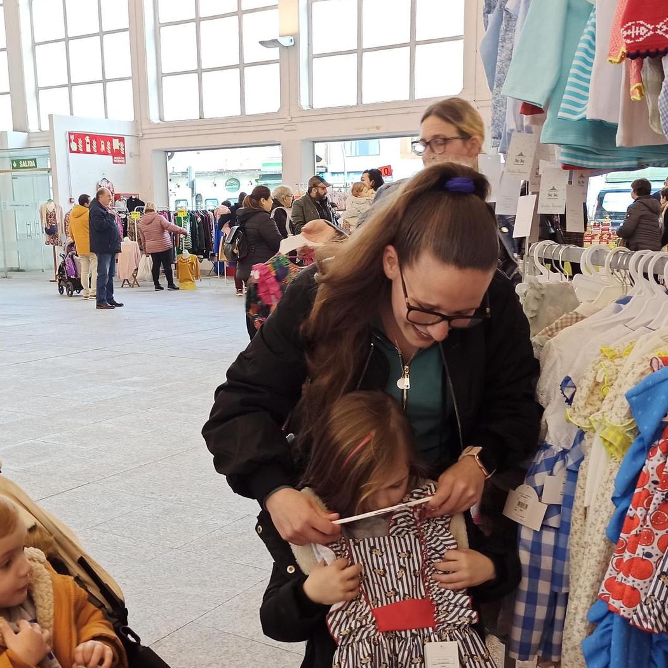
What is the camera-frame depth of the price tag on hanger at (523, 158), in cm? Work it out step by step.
Edge pixels: (528, 133), (519, 180)
True size across the view ~ 13.6 cm
Size in pixels = sqrt((528 - 519)**2 + (180 - 133)**2) = 48 px
Focal length ~ 900 px
Depth = focal length * true size / size in pixels = 900 * 13.6 / 48 = 255.0 cm
